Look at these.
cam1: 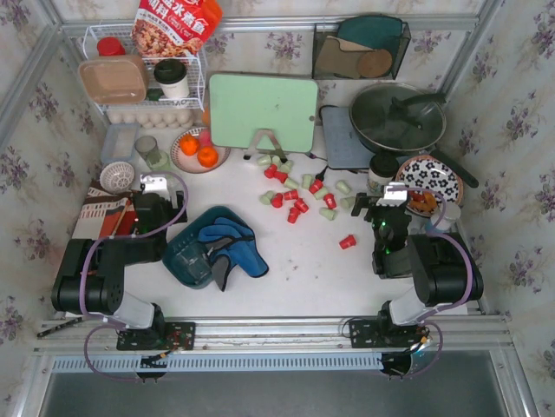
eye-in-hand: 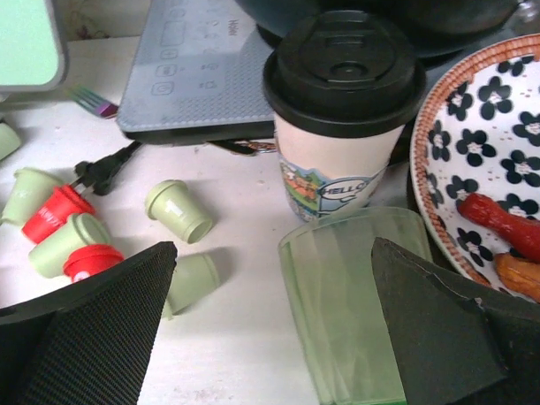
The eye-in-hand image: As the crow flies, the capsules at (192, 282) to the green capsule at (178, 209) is 6 cm.
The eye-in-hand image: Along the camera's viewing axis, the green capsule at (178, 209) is 24 cm out.
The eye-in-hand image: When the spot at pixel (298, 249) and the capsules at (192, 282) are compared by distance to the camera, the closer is the spot at pixel (298, 249).
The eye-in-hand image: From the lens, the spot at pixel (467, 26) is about 21 cm away.
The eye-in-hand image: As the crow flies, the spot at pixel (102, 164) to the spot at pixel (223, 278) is 14 cm.
